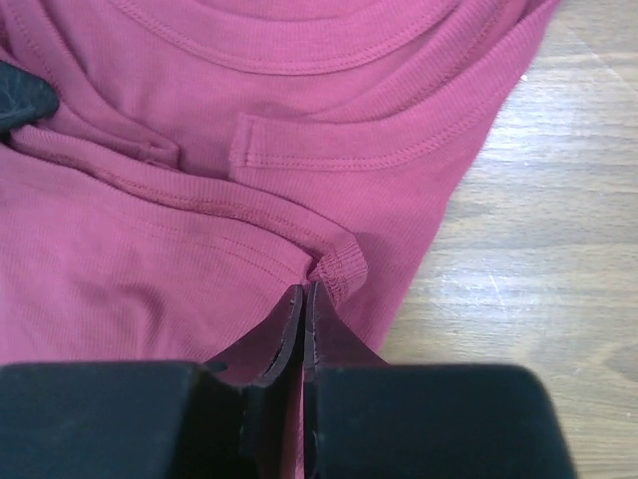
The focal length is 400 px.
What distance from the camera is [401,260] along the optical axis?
16.9 centimetres

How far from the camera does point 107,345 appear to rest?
0.180 metres

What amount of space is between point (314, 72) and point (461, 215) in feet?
0.282

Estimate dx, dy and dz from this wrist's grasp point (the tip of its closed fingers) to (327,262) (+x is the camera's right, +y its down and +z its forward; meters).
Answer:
(0.008, -0.011, 0.017)

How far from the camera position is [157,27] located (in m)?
0.161

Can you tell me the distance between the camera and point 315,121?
0.525 feet

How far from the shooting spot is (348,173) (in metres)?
0.165

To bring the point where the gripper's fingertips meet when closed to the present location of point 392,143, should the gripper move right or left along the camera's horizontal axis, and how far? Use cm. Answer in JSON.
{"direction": "right", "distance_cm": 3.3}

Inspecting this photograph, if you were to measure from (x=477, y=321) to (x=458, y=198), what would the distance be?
58mm

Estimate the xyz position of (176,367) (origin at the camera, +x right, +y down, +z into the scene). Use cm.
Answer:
(-1.2, 1.1, 3.4)

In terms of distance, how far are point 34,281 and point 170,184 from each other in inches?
3.31

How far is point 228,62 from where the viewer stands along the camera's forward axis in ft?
0.532

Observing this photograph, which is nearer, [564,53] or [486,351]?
[564,53]

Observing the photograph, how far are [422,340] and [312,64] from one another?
0.132 meters

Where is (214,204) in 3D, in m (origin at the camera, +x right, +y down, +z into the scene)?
(-0.044, -0.016, 0.163)

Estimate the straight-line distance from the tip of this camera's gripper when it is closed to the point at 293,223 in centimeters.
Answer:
3.3

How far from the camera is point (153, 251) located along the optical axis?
0.171m

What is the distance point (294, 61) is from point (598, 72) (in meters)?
0.119

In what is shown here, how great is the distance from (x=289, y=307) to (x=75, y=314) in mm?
121

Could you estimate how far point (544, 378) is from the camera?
7.18 inches

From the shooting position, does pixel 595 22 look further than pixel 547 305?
No

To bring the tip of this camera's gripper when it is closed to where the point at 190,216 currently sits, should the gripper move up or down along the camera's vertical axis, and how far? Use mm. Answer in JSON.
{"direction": "up", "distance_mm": 30}

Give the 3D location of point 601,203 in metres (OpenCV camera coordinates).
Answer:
(0.116, -0.016, 0.162)

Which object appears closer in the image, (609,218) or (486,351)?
(609,218)

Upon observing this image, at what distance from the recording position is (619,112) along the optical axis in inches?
6.03
